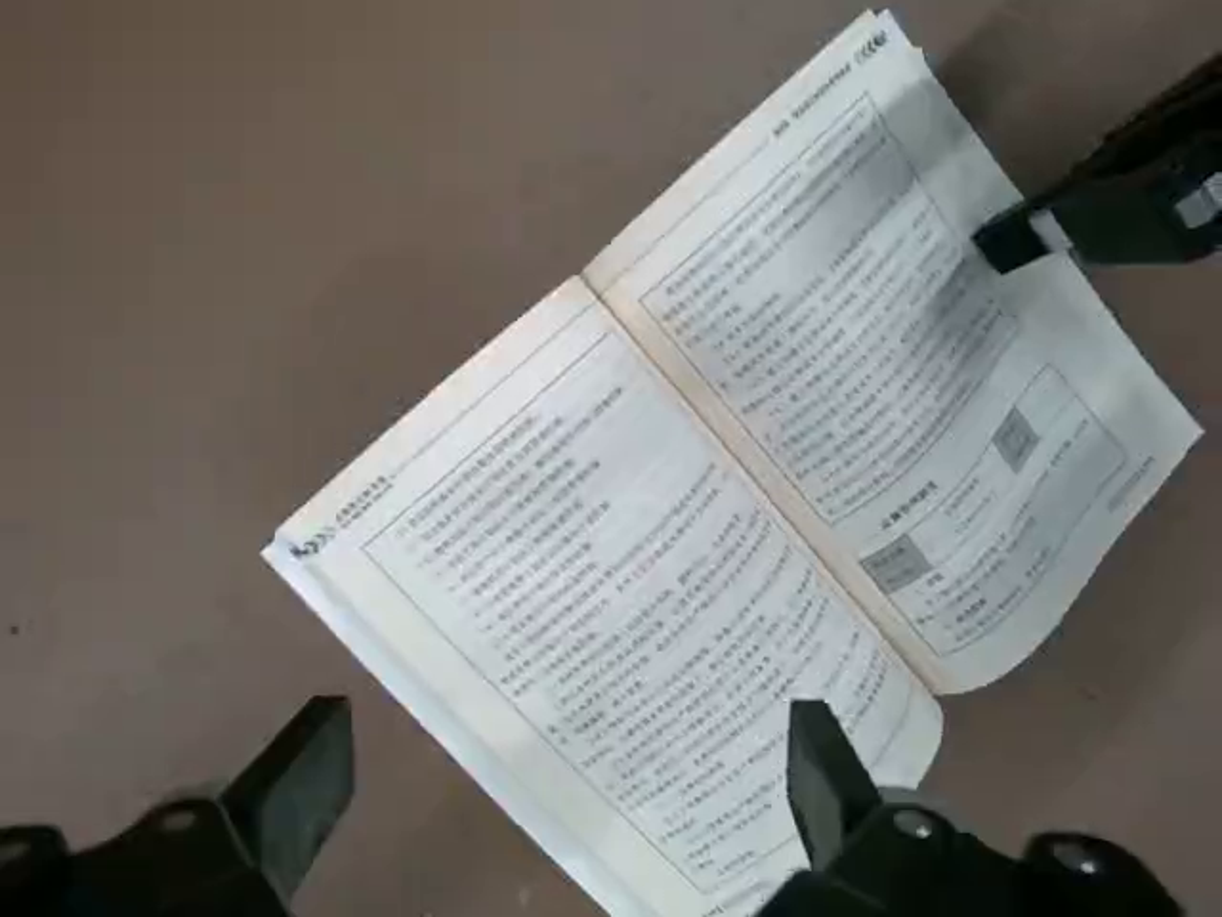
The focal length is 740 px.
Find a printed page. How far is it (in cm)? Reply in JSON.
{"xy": [548, 562], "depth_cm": 26.2}
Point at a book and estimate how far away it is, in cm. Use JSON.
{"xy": [791, 453], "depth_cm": 29.0}
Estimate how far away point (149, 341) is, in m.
0.272
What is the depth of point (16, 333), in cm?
26.6
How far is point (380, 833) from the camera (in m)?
0.301
